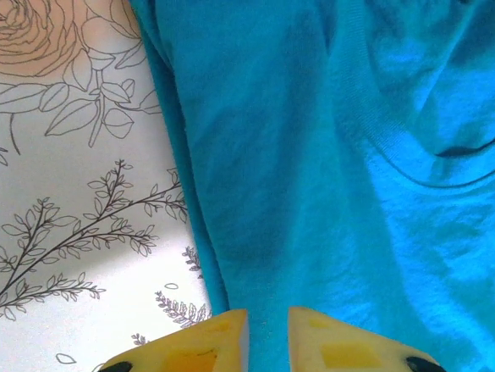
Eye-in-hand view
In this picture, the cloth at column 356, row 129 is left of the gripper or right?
right
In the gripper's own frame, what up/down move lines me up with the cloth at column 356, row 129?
0.041 m up
